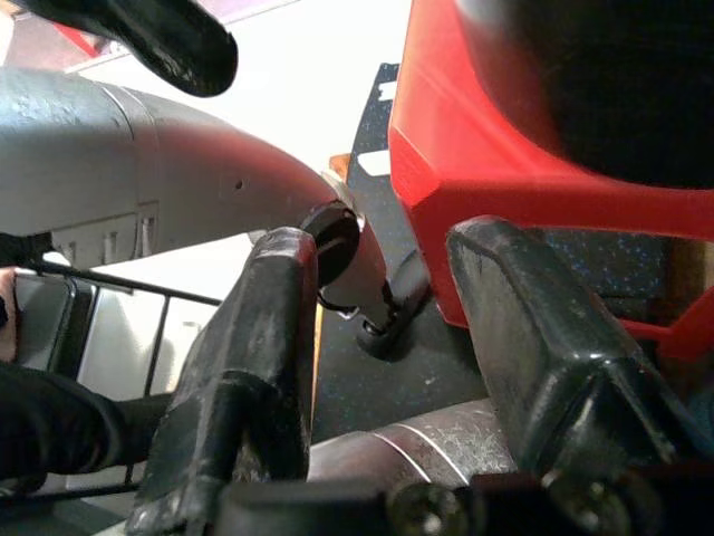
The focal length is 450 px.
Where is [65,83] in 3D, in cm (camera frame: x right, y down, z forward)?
(-13.0, -7.7, 19.9)

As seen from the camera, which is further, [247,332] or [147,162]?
[147,162]

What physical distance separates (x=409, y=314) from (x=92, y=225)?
557 mm

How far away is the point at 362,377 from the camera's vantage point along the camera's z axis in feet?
2.485

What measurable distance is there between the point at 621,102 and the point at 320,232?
0.725ft

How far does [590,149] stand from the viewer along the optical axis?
0.223 m

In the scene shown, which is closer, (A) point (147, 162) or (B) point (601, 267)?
(A) point (147, 162)

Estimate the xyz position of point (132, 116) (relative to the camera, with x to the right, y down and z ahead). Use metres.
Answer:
(-0.106, -0.066, 0.212)

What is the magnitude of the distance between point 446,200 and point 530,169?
0.053 metres

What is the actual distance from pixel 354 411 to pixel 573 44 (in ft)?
2.209

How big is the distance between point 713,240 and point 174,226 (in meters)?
0.290

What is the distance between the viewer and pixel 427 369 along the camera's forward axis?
0.718m

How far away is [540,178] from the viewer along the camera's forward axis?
25.5 cm

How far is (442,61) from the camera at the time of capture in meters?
0.309

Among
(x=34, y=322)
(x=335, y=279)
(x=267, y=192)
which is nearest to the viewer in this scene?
(x=267, y=192)

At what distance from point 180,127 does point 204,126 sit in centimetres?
1.9

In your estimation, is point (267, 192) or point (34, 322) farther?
point (34, 322)

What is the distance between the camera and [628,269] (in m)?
0.647

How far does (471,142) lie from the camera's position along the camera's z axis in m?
0.280

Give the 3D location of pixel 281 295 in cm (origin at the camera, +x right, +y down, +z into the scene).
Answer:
(-1.1, 0.6, 6.7)

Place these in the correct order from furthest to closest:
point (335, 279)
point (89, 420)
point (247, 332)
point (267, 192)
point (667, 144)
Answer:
point (89, 420) → point (335, 279) → point (267, 192) → point (667, 144) → point (247, 332)

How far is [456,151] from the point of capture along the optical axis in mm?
283

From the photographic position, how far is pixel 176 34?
0.405ft
